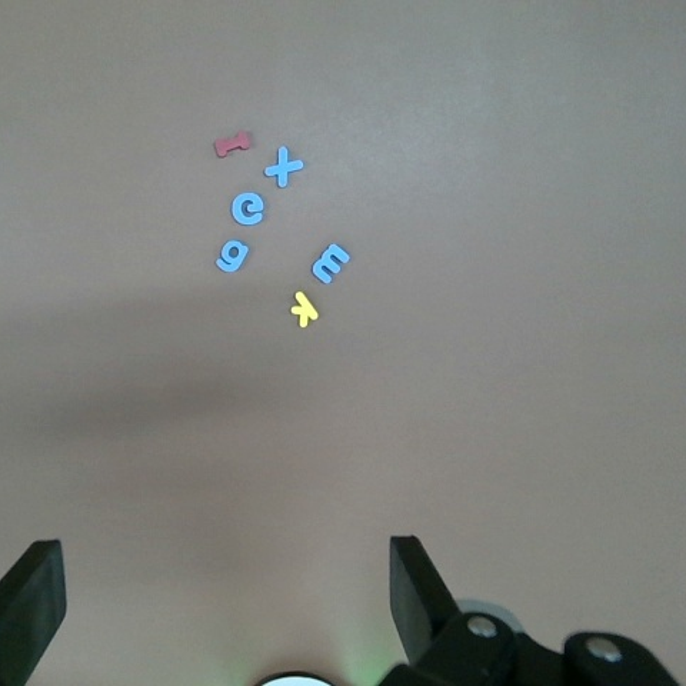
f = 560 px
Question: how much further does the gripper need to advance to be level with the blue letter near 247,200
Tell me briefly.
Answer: Looks like 412 mm.

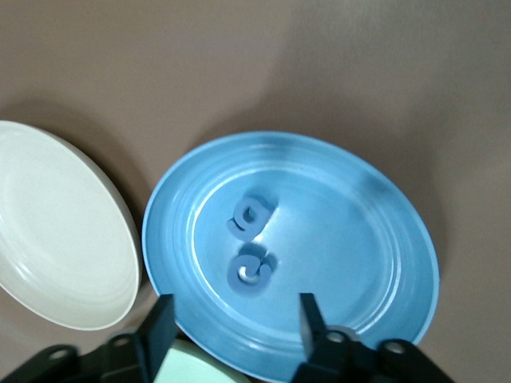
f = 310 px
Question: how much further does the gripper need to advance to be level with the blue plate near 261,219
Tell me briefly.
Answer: Looks like 50 mm.

